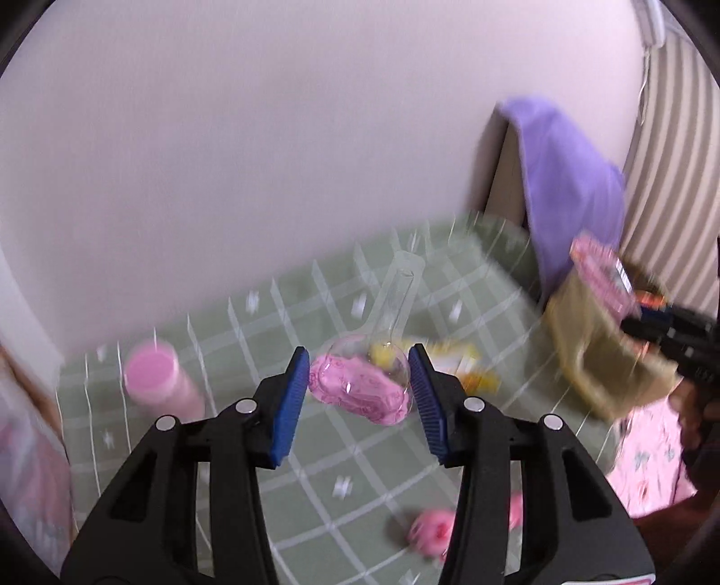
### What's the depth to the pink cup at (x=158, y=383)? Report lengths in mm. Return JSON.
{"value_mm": 155}

